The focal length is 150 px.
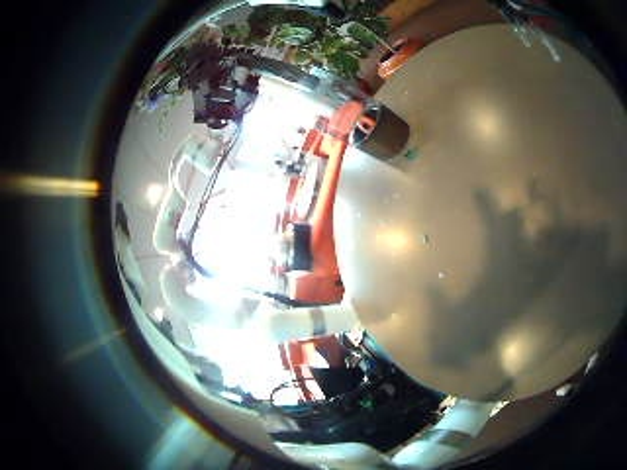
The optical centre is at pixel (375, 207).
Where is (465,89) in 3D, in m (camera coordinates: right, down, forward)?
(0.176, -0.234, 0.211)

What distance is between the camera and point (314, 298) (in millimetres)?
1371

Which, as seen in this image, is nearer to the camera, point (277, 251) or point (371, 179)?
point (371, 179)

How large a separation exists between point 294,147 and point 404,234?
5489 mm

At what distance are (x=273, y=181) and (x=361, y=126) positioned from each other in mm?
5272

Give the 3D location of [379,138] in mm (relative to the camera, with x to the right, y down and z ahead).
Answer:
(5, -140, 281)

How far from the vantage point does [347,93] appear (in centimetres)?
22.2

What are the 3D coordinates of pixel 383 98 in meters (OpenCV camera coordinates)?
(0.022, -0.383, 0.446)

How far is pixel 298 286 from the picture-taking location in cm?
127.5

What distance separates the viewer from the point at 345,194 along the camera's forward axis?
1.604 feet

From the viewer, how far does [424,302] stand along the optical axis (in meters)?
0.21

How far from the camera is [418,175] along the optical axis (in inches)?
10.75

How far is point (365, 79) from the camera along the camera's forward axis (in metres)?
2.22

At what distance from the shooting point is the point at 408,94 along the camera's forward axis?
0.34 metres

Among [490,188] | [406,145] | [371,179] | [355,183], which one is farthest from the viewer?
[355,183]

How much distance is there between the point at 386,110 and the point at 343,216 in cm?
32.8

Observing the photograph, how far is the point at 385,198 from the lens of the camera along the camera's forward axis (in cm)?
33.2

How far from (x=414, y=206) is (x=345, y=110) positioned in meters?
0.22

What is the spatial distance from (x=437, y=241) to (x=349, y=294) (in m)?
0.29

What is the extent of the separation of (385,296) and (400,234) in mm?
134

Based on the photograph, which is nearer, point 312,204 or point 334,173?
point 334,173

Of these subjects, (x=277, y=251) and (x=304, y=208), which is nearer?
(x=277, y=251)

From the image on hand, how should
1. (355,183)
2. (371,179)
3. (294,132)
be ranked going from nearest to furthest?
(371,179) → (355,183) → (294,132)
